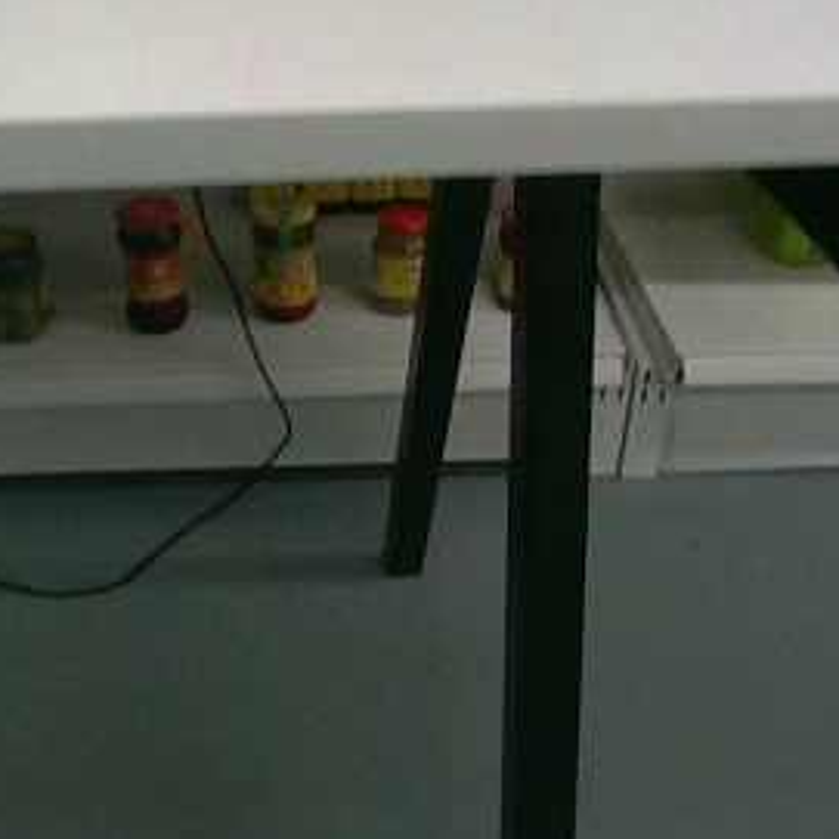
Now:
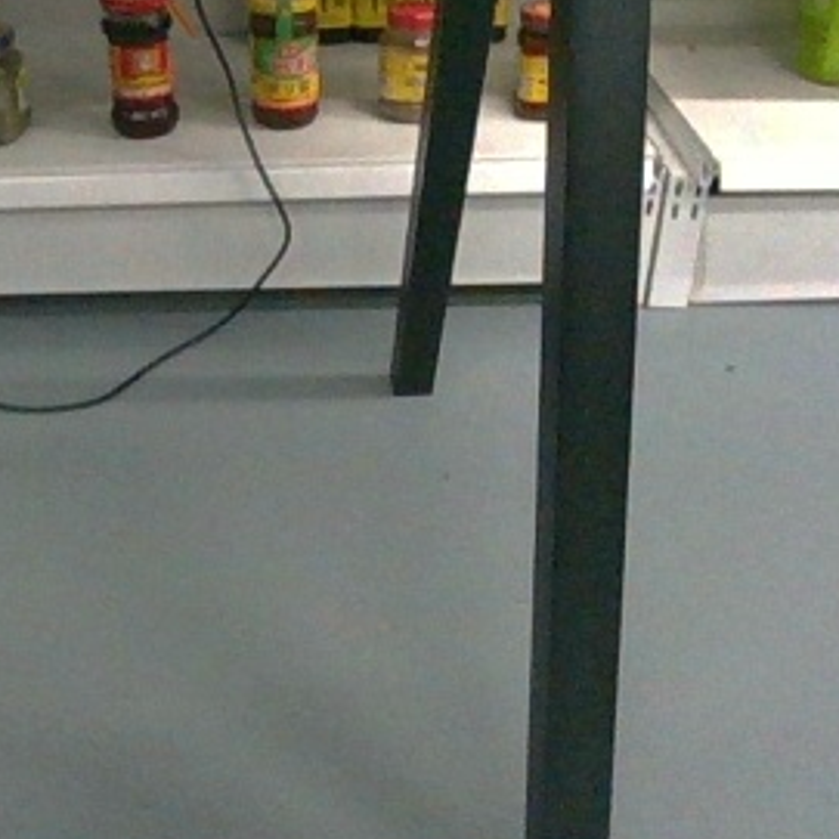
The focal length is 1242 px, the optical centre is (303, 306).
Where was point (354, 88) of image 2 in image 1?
[350, 272]
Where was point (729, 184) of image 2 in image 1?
[692, 378]
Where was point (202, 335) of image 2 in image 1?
[209, 514]
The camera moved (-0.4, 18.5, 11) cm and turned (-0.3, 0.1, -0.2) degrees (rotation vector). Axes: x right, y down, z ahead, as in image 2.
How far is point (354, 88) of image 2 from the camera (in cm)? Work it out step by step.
Match in image 1: (350, 272)
Lens distortion: small
With the camera's turn undone = (350, 272) rotated by (0.3, -0.1, 0.2) degrees = (348, 266)
Shift in y = 266 - 88 = 178 px
Pixels from centre = 266 - 306 = -40 px
Depth = (focal length * move down - pixels from centre * move ahead) / shift = (1242 * 18.5 - (-40) * 11) / 178 = (22977 - (-440)) / 178 = 23417 / 178 = 131.6 cm
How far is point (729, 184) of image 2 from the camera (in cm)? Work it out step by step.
Match in image 1: (692, 378)
Lens distortion: small
With the camera's turn undone = (692, 378) rotated by (0.3, -0.1, 0.2) degrees = (689, 373)
Shift in y = 373 - 184 = 189 px
Pixels from centre = 373 - 306 = 67 px
Depth = (focal length * move down - pixels from centre * move ahead) / shift = (1242 * 18.5 - 67 * 11) / 189 = (22977 - 737) / 189 = 22240 / 189 = 117.7 cm
